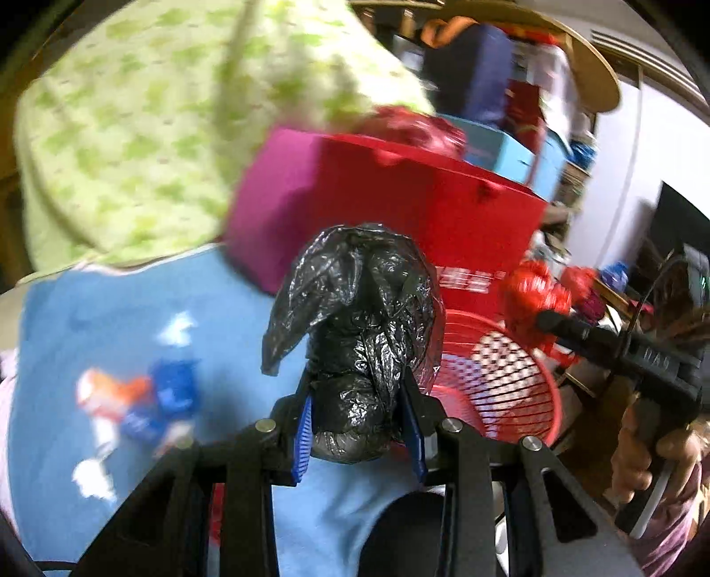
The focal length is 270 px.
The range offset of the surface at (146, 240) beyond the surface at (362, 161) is 341 millimetres.
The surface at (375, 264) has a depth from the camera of 123 millimetres.
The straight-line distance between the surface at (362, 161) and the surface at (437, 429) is 320 millimetres.
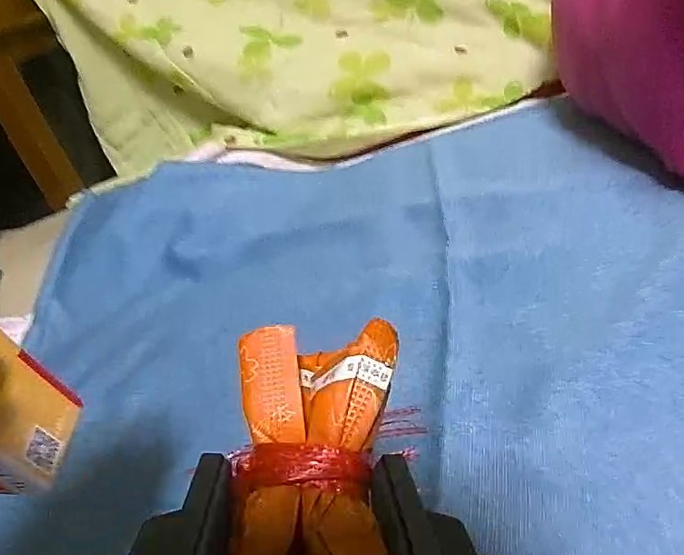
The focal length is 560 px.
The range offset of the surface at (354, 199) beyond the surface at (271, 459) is 444 millimetres.
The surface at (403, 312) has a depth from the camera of 360 millimetres.
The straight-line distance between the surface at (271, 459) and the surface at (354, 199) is 460 millimetres.
